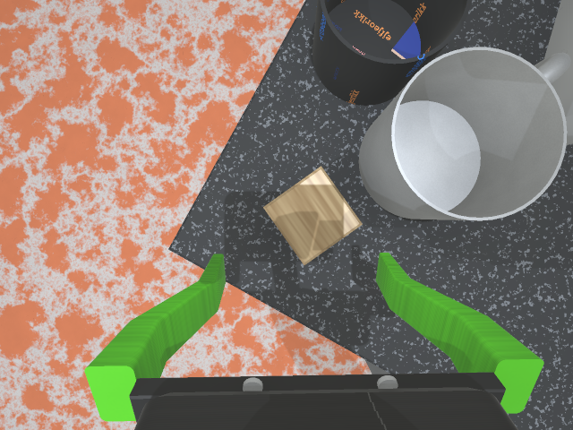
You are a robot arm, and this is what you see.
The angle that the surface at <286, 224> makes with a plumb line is 89 deg.
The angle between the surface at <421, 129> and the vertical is 90 deg.
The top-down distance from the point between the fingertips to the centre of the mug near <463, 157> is 10.0 cm.
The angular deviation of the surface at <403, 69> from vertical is 1 deg.
